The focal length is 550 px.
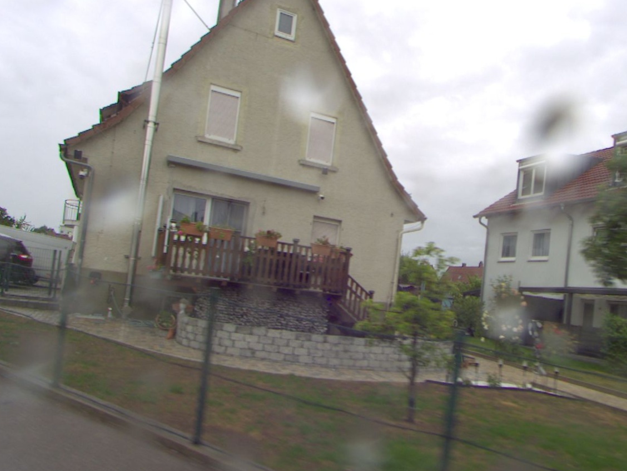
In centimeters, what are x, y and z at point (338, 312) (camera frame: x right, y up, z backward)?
(64, -187, -1390)

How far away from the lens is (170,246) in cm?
1134

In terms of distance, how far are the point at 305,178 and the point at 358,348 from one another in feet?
21.5

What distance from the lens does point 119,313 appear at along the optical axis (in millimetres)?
13396

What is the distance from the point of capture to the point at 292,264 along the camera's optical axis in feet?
40.0

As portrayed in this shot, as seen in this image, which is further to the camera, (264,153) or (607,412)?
(264,153)

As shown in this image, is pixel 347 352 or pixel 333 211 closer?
pixel 347 352

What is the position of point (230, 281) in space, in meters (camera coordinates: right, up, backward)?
(-1.74, -0.95, -11.75)

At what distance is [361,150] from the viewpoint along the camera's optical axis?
1596 centimetres

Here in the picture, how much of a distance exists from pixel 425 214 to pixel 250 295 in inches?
255

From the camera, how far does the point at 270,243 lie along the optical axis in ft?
39.3

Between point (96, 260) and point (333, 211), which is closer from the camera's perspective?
point (96, 260)

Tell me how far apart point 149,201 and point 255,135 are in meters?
3.18

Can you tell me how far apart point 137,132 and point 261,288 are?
188 inches

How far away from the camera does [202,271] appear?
14.2 metres

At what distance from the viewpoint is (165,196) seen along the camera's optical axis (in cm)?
1400

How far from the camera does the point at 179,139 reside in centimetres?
1421

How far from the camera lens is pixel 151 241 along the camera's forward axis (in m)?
13.8

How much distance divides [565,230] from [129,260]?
16.2 metres

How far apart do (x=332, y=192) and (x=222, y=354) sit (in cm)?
696

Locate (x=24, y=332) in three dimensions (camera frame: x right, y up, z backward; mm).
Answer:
(-4642, -1520, -9285)

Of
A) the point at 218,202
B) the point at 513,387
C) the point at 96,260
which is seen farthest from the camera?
the point at 218,202

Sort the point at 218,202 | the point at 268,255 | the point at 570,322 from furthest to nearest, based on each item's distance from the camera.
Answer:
the point at 570,322, the point at 218,202, the point at 268,255
